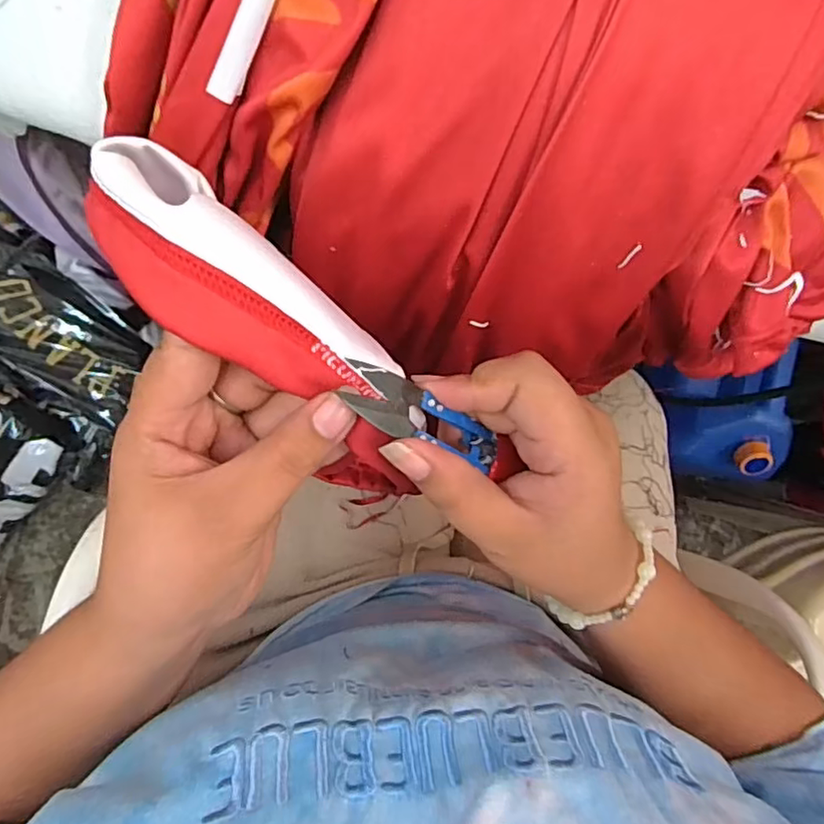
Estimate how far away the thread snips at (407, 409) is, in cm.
22.6
